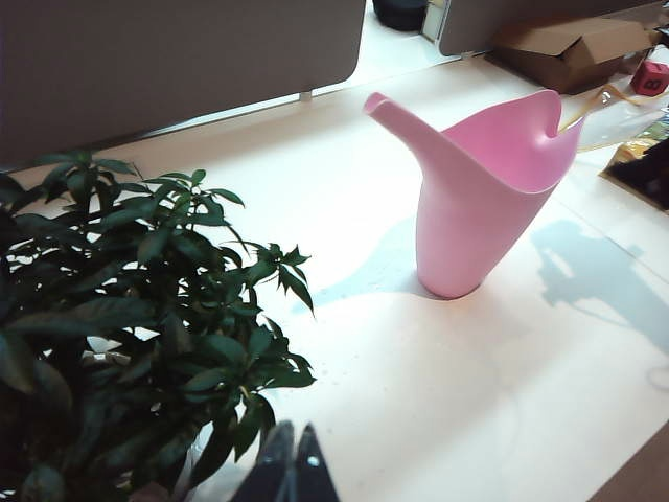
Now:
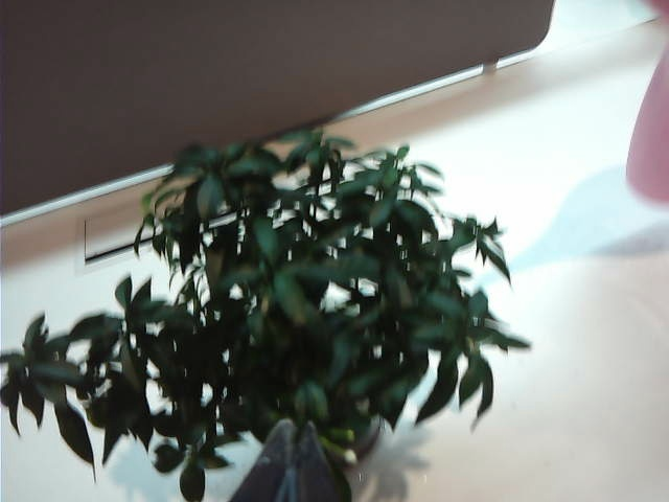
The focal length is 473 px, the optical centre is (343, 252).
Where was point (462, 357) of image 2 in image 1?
[241, 402]
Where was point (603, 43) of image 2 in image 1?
[402, 82]
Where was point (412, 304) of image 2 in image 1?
[189, 349]
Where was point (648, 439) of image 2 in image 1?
[445, 442]
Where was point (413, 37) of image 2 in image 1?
[226, 57]
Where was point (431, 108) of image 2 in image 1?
[248, 130]
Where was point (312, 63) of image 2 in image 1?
[111, 72]
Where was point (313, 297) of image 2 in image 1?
[55, 354]
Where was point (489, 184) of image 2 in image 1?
[305, 208]
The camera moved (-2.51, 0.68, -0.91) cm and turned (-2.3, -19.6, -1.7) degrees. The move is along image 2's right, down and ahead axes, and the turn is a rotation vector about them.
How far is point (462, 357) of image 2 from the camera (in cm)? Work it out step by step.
Match in image 1: (241, 402)
Lens distortion: small
With the camera's turn undone = (241, 402) rotated by (2.3, 19.6, 1.7) degrees = (401, 378)
Shift in x = 401 - 462 = -61 px
Pixels from centre = 401 - 343 = 58 px
Depth = (focal length * move right - pixels from centre * move ahead) / shift = (473 * (-2.51) - 58 * (-0.91)) / (-61) = (-1187.23 - (-52.78)) / (-61) = -1134.45 / (-61) = 18.6 cm
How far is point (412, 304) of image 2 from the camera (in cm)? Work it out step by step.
Match in image 1: (189, 349)
Lens distortion: small
With the camera's turn undone = (189, 349) rotated by (2.3, 19.6, 1.7) degrees = (354, 323)
Shift in x = 354 - 412 = -58 px
Pixels from centre = 354 - 343 = 11 px
Depth = (focal length * move right - pixels from centre * move ahead) / shift = (473 * (-2.51) - 11 * (-0.91)) / (-58) = (-1187.23 - (-10.01)) / (-58) = -1177.22 / (-58) = 20.3 cm
